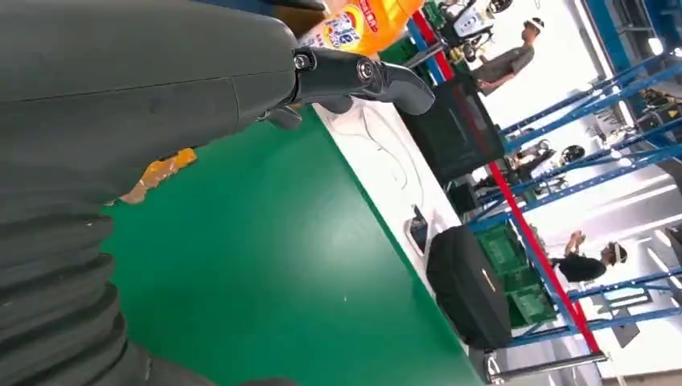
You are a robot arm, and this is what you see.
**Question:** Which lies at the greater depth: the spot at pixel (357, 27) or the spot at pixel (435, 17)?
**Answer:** The spot at pixel (435, 17)

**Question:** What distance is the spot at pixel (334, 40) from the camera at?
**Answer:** 483 millimeters

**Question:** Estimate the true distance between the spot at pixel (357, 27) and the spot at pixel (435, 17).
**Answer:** 3767 millimeters

